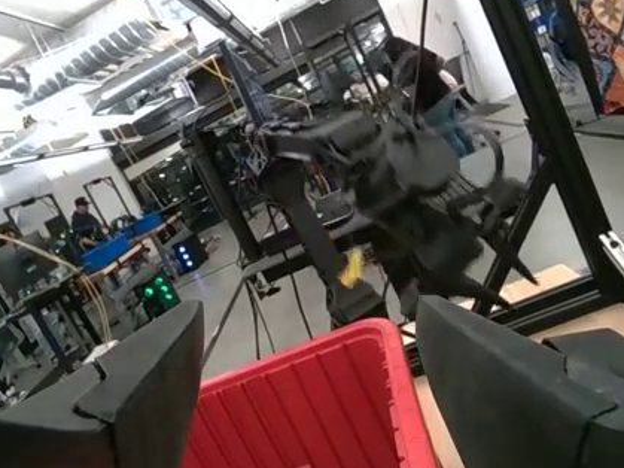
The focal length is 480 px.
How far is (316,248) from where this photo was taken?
0.75m

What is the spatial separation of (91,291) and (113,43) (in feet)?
7.35

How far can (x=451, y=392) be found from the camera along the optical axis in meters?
0.09

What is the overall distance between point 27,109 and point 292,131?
191.65 inches

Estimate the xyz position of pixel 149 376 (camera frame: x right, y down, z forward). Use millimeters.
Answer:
(-24, 21, 70)

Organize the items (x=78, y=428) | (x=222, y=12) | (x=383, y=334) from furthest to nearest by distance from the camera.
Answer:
(x=222, y=12), (x=383, y=334), (x=78, y=428)

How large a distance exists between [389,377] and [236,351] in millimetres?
3024

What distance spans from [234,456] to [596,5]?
13.419 ft

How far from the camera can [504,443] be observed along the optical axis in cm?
7.7

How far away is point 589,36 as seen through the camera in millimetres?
3767

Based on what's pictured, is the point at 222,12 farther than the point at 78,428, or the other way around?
the point at 222,12

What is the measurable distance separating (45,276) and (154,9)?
242.1 cm

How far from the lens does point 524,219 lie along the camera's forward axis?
70.5 cm

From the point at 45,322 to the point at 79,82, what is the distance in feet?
7.45

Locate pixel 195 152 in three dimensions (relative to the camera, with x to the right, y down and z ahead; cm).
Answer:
(-31.4, -21.8, 127.1)

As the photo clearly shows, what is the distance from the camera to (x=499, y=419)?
78mm

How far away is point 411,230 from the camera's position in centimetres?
52.9

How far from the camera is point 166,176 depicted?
5373 mm

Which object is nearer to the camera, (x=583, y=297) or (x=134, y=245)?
(x=583, y=297)

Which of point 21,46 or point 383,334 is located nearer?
point 383,334

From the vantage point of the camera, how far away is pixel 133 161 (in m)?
5.29

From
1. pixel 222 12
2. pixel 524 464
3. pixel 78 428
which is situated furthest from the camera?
pixel 222 12

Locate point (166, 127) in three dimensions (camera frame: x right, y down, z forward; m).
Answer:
(-1.672, -1.216, 5.347)
